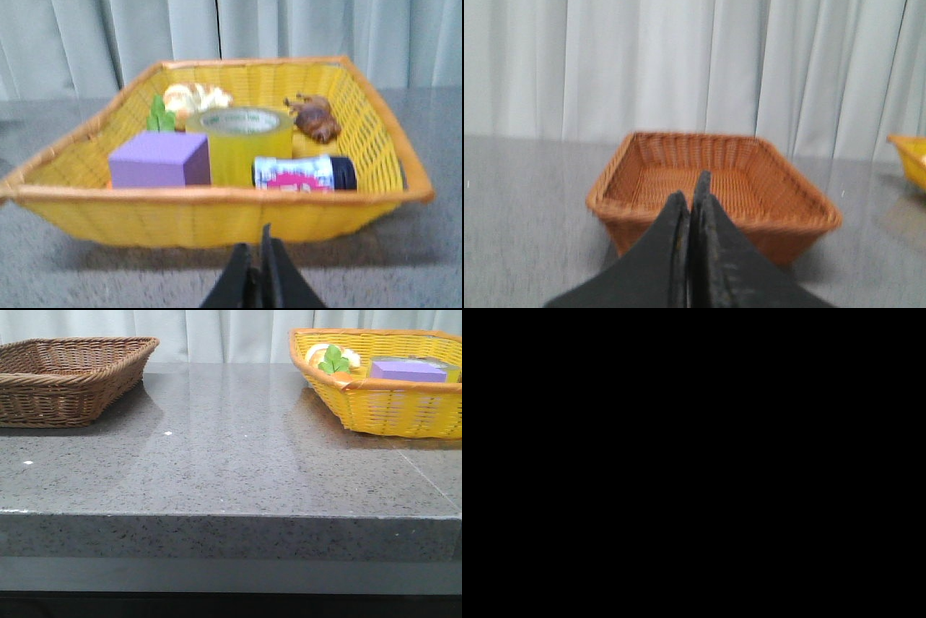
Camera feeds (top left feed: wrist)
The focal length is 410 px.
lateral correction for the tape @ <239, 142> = left
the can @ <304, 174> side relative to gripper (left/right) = right
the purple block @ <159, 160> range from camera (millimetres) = 300
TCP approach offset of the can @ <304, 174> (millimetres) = 190
